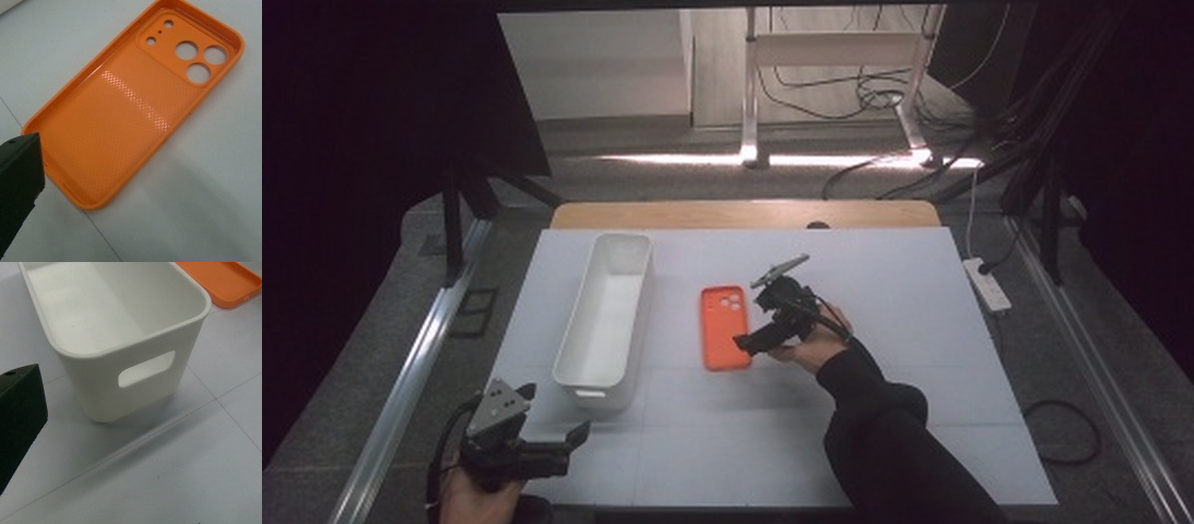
Now determine: the surface at [114, 385] or the surface at [236, 341], which is farther from the camera?
The surface at [236, 341]
Who's farther from the camera here, the surface at [25, 287] or the white bin @ [116, 332]?
The surface at [25, 287]
For this image, determine the depth of the surface at [233, 344].
9.6 inches
Please estimate how far the surface at [233, 344] lies from the white bin @ [116, 332].
4.9 inches
what is distance of the surface at [92, 435] to the camera
7.7 inches
